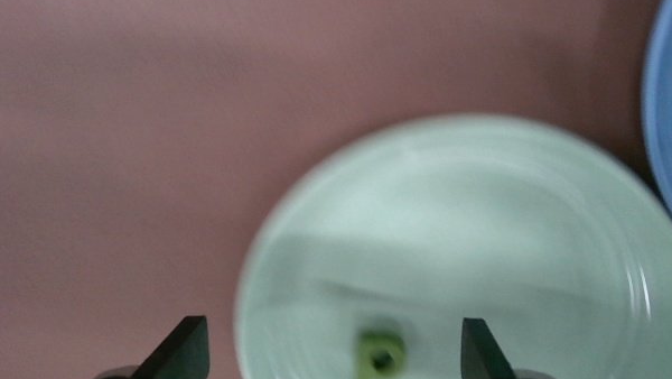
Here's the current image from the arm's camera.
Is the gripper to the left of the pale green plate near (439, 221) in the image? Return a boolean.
True
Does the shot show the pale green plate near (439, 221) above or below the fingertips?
Above.
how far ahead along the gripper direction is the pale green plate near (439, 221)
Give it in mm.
37 millimetres.
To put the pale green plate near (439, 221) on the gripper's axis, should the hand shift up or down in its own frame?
Up.
